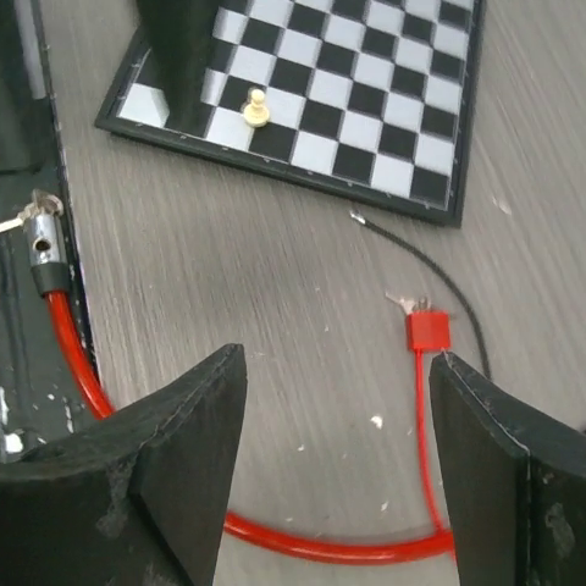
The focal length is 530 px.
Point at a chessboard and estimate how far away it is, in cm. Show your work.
Location: (361, 66)
Edges: (116, 75), (472, 113)
Apparent size = sqrt((472 - 116)^2 + (113 - 75)^2) = 358 px
Physical size ≈ 32.2 cm
Distance from the camera = focal length * physical size / apparent size = 530 * 32.2 / 358 = 47.7 cm
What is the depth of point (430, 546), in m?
0.38
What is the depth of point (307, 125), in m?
0.46
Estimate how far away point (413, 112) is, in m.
0.49
